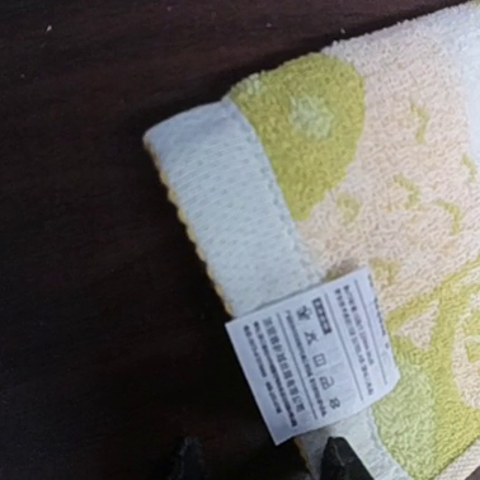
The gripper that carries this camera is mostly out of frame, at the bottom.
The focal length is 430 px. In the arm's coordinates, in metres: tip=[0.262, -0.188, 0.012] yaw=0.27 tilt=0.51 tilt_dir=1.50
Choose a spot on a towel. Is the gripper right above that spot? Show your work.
Towel: pixel (456, 151)
Where the gripper would land: (255, 449)
Gap right in the image ≈ 0.052 m
Gap up in the image ≈ 0.076 m
Image right, in the arm's axes = (cos(yaw), sin(yaw)) = (cos(0.27), sin(0.27)) = (0.964, 0.267)
Image up, in the arm's axes = (-sin(yaw), cos(yaw)) = (-0.267, 0.964)
Move = gap right × image right + gap up × image up = 0.052 × (0.964, 0.267) + 0.076 × (-0.267, 0.964) = (0.030, 0.087) m
Goal = tip + move = (0.262, -0.188) + (0.030, 0.087) = (0.292, -0.101) m
Length of the move = √(0.030² + 0.087²) = 0.092 m
Lined up (within 0.02 m)? 0.092 ≥ 0.02, so no
